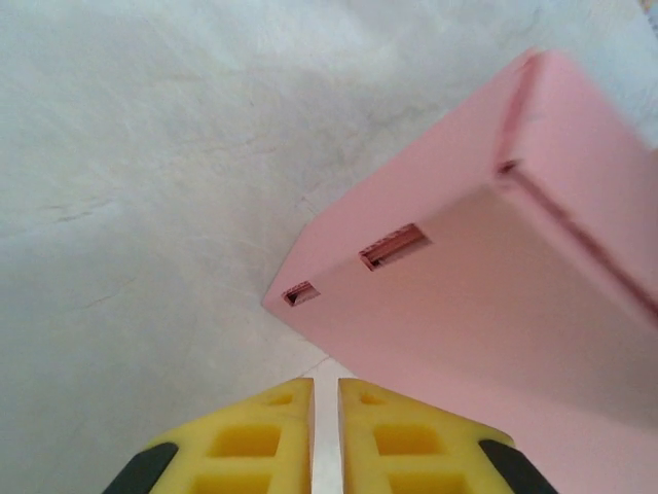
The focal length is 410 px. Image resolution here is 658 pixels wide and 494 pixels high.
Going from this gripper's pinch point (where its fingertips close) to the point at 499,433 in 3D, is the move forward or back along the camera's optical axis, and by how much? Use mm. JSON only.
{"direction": "back", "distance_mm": 27}

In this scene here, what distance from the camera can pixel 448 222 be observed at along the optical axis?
6.8cm

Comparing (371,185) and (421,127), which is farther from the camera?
(421,127)

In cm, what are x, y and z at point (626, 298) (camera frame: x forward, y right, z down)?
(6.4, 4.8, 0.8)

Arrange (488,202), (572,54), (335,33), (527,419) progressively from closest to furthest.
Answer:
(488,202) < (527,419) < (335,33) < (572,54)

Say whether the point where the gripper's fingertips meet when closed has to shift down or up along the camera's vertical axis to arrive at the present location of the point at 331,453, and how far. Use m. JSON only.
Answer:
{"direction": "down", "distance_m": 0.035}

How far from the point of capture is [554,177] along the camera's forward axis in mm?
62

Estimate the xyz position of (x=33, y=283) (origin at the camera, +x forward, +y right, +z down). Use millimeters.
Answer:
(113, -82, 10)

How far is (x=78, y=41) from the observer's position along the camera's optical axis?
14.0 centimetres

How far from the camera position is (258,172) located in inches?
6.23

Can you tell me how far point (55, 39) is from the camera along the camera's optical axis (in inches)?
5.38

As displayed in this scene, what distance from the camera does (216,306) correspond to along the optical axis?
0.14 m

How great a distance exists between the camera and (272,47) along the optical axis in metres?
0.18

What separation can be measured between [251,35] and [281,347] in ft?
0.44

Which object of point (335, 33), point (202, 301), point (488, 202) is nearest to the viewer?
point (488, 202)

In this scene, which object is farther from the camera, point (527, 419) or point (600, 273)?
point (527, 419)

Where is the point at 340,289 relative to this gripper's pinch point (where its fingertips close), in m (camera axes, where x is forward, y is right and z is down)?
(0.012, 0.004, -0.024)

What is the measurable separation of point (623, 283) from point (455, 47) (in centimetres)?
23.2

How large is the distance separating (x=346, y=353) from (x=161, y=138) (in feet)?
0.33

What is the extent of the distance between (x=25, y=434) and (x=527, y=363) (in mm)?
125

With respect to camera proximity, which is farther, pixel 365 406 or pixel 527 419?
pixel 527 419

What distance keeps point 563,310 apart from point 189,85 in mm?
147

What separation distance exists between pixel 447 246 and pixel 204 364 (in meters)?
0.09

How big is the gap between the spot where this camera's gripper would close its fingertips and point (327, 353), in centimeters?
5.5

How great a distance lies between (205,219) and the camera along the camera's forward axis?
0.467 feet

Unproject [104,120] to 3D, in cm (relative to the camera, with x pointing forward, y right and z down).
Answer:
(13.6, -7.5, -4.3)

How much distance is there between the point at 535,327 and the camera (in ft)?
0.26
